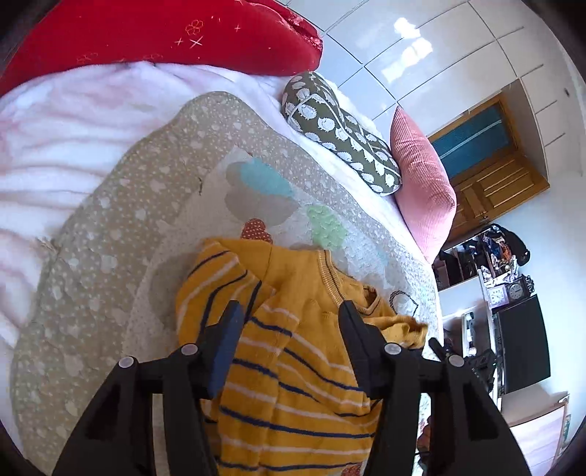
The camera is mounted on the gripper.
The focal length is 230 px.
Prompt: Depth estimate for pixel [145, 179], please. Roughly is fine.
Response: I'd say 8 inches.

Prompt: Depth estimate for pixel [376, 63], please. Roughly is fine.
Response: I'd say 51 inches.

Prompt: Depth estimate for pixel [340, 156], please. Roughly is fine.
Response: I'd say 20 inches.

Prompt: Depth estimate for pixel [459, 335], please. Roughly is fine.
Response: I'd say 52 inches.

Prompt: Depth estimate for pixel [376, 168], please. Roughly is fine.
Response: I'd say 22 inches.

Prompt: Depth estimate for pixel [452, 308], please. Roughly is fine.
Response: I'd say 55 inches.

